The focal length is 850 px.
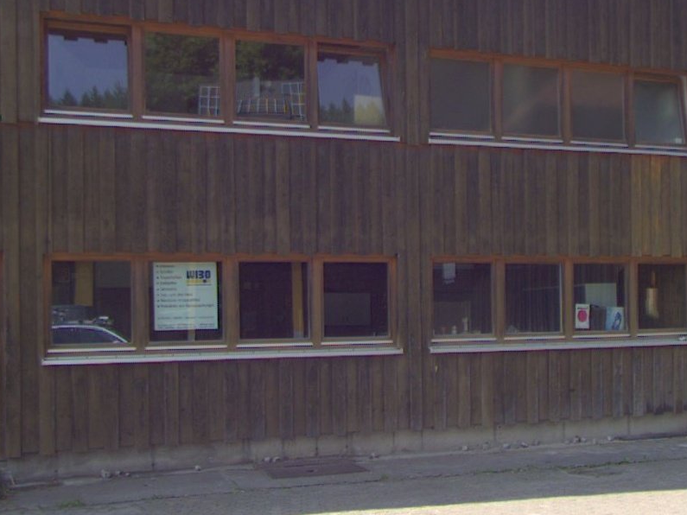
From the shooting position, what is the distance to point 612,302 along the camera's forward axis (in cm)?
1130

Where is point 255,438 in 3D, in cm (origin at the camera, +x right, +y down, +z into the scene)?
(-100, 196, 949)

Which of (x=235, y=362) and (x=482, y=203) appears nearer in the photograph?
(x=235, y=362)

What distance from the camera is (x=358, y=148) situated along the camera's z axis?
32.7 feet

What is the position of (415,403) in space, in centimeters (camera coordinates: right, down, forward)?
(85, 167, 1004)

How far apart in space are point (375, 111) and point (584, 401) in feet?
14.6

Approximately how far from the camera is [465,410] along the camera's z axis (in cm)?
1029

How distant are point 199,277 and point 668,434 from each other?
6.14 meters

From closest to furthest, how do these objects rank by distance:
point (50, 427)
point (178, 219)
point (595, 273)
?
1. point (50, 427)
2. point (178, 219)
3. point (595, 273)

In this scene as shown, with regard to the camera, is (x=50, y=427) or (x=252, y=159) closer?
(x=50, y=427)

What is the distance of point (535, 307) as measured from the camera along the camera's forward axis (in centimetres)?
1250

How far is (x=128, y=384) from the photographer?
29.2 feet

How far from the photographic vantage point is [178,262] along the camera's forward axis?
9.42 meters

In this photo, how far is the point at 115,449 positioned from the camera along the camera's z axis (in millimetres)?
8954

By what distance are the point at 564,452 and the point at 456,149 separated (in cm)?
366

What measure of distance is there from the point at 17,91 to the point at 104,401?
3161 millimetres

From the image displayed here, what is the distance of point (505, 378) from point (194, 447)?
389 cm

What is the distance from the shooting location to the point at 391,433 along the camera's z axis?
1007cm

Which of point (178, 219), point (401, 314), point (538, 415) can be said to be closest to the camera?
point (178, 219)

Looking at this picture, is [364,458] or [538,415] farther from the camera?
[538,415]

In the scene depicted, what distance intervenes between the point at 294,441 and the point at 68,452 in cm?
247

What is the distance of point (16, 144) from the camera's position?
865 centimetres

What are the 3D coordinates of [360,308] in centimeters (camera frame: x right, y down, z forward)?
(29, 84, 1450)
